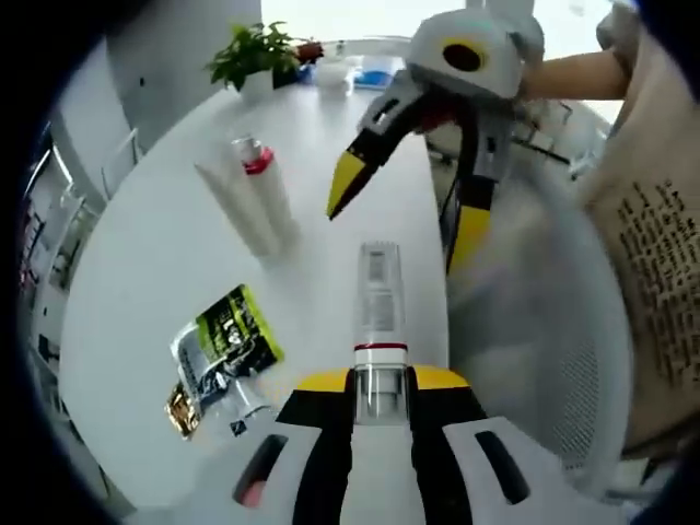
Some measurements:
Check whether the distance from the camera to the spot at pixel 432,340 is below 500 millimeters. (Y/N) Y.
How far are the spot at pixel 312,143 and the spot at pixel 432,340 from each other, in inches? 18.0 inches.
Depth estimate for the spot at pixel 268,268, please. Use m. 0.297 meters.
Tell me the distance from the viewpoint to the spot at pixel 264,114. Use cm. 56.6 centimeters.
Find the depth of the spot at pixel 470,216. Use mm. 139 millimeters.
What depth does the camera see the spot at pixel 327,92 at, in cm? 58.2 centimeters.
